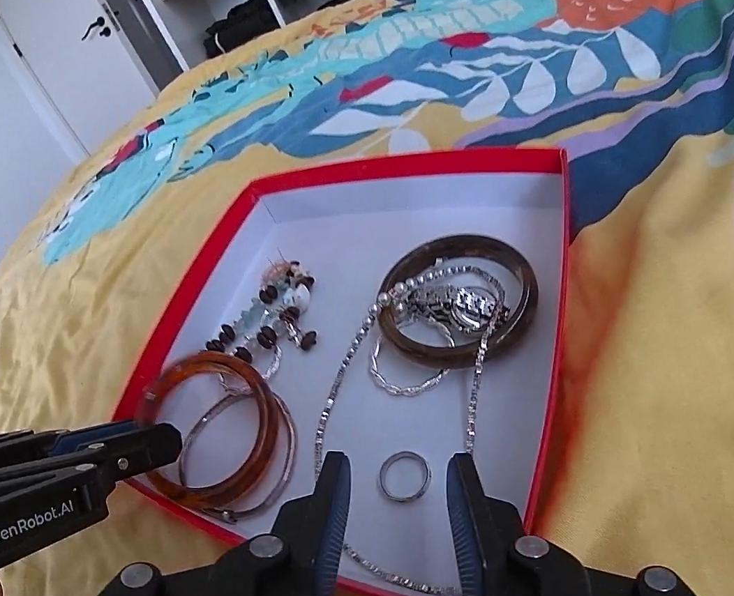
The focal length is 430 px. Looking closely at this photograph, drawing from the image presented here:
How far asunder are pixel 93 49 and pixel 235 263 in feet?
6.618

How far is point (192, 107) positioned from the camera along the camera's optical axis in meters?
0.709

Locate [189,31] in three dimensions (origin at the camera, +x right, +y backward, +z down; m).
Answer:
(-0.706, -1.360, -1.074)

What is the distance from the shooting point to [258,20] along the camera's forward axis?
4.457 feet

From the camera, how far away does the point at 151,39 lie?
154.3cm

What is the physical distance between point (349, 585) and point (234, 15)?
1824mm

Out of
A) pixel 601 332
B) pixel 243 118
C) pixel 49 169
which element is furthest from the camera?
pixel 49 169

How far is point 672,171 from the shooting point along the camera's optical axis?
17.8 centimetres

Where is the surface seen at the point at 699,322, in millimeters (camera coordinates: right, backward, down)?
(121, -124, 5)

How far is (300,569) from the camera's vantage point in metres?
0.068

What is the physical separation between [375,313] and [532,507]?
0.374 feet

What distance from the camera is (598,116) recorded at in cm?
24.3

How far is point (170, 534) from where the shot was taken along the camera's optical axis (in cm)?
17.1

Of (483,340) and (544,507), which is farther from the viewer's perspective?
(483,340)

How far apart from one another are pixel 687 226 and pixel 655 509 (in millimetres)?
120

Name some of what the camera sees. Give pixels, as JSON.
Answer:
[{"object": "dark bangle", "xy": [520, 277]}, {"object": "door", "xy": [59, 33]}, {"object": "small silver ring", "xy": [403, 475]}, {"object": "silver chain", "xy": [336, 383]}, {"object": "thin silver bangle", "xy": [289, 459]}, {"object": "red box", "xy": [550, 367]}]

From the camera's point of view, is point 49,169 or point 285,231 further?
point 49,169

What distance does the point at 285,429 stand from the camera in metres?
0.191
